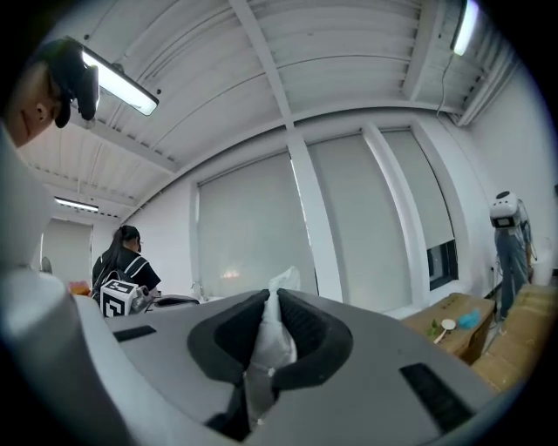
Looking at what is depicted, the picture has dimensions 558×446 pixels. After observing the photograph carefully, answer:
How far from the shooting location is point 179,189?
1.75 metres

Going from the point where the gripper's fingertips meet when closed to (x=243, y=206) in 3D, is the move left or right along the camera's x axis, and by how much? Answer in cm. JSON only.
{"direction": "left", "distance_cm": 40.3}

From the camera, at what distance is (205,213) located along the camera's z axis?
66.77 inches

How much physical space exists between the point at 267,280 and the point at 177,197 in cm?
182.3

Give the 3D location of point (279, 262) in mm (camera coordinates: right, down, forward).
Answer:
(18, 405, 1326)

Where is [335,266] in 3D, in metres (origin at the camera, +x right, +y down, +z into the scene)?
(0.512, 0.387, 1.082)

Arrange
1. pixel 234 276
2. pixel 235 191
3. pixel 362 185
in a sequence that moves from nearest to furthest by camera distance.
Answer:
pixel 362 185
pixel 234 276
pixel 235 191

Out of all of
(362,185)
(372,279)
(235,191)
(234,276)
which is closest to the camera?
(372,279)

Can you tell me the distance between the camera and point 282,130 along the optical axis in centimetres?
135.6

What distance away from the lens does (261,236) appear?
142.4 cm

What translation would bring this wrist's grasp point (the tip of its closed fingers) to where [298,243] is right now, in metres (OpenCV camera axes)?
(0.218, 0.148, 1.200)

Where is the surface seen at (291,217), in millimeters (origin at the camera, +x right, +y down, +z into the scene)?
(146, -66, 1365)

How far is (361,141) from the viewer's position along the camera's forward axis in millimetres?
1266

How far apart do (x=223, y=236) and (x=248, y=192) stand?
2.059 ft

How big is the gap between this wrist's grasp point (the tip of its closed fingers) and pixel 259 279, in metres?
1.38

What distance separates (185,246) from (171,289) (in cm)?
77.7

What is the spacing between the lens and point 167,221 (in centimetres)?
173.4

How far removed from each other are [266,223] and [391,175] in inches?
56.13

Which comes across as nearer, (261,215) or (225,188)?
(261,215)

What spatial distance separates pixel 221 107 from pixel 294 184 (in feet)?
3.87

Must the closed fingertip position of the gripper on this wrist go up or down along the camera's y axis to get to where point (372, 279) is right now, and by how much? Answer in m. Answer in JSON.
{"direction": "down", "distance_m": 0.493}

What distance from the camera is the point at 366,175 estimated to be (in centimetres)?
121.2

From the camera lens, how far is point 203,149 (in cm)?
149.0

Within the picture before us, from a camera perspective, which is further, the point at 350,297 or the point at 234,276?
the point at 234,276

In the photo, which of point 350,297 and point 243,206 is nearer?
point 350,297

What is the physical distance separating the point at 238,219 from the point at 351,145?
5.347 ft

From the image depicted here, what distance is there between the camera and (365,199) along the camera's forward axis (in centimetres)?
118.9
